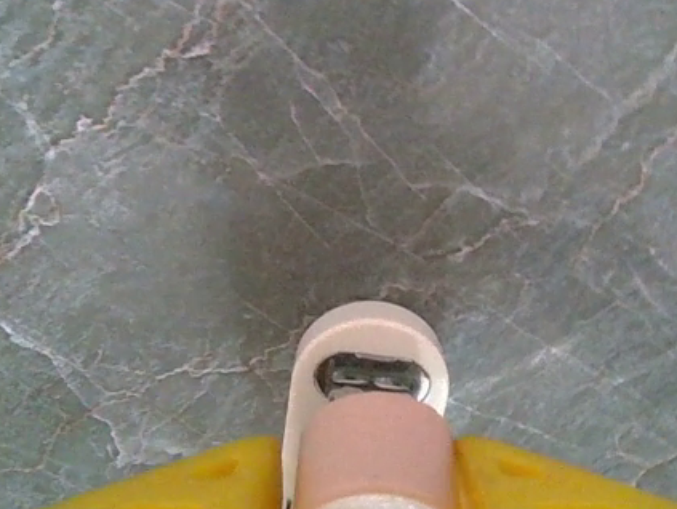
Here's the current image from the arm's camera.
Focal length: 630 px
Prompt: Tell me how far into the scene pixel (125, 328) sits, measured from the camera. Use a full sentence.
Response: Measured from the camera, pixel (125, 328) is 11.4 cm away.

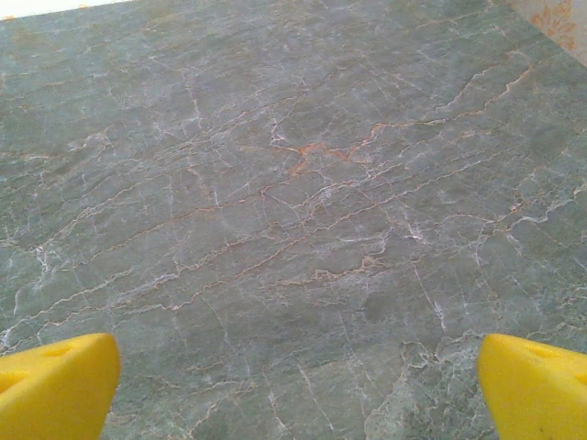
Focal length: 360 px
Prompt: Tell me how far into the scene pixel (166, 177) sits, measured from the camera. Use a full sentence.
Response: Measured from the camera, pixel (166, 177) is 21.0 cm away.

